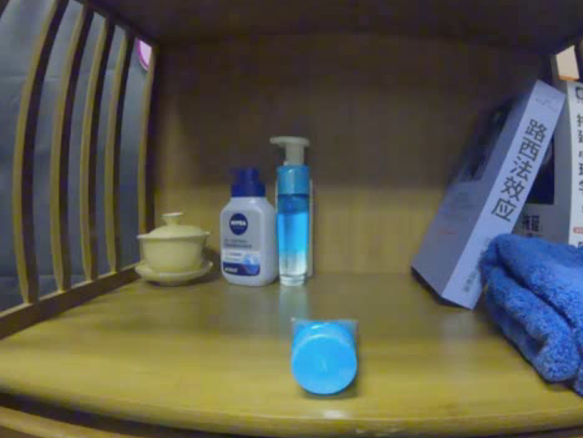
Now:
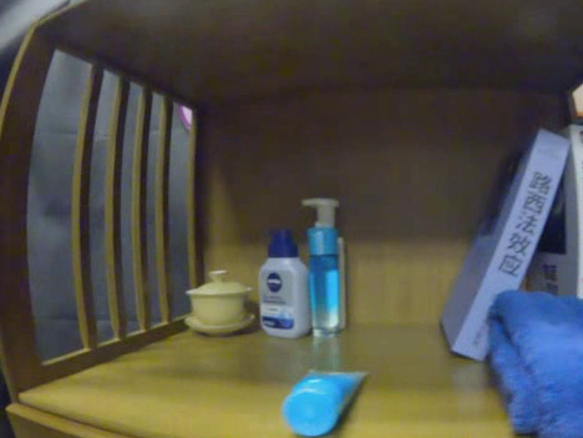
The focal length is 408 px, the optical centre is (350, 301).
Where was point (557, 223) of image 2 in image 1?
[547, 173]
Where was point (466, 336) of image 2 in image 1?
[457, 282]
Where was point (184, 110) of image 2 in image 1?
[144, 47]
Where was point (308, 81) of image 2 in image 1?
[284, 18]
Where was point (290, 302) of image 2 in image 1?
[256, 246]
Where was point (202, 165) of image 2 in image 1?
[158, 104]
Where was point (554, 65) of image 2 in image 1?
[546, 27]
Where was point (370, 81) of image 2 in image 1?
[350, 23]
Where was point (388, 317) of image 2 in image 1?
[353, 268]
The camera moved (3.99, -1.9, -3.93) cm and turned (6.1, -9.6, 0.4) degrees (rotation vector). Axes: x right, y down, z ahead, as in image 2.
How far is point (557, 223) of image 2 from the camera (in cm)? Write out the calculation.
Same point in image 1: (547, 173)
Lens distortion: too large to triangulate
Estimated depth: about 37.4 cm
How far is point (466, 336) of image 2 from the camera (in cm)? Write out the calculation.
Same point in image 1: (457, 282)
Lens distortion: too large to triangulate
Estimated depth: about 36.7 cm
